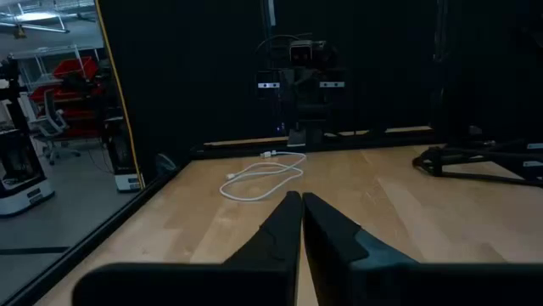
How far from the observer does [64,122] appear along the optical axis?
135.47 inches

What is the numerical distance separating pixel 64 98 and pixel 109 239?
3776 mm

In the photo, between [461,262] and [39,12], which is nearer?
[461,262]

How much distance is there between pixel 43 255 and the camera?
175.4cm

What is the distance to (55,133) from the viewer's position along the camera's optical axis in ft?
11.322

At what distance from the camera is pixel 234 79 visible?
125.8 cm

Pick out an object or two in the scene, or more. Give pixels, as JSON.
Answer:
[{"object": "cable", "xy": [260, 177]}]

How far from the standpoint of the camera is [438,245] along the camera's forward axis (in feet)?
1.177

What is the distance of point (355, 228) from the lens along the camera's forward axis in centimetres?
7.3

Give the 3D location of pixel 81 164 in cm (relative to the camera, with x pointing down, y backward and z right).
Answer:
(10.9, -348.7, -247.0)

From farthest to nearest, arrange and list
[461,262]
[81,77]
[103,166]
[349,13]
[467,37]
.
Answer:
[103,166], [81,77], [349,13], [467,37], [461,262]

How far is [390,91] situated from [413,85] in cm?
10.5

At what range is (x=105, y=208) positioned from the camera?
90.41 inches

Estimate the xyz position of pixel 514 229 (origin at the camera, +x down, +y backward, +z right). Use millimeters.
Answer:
(100, -374, 331)

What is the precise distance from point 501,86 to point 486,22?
0.163 metres

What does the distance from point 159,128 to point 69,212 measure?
1571 mm

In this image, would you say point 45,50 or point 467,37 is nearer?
point 467,37

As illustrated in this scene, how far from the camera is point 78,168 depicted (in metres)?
3.322
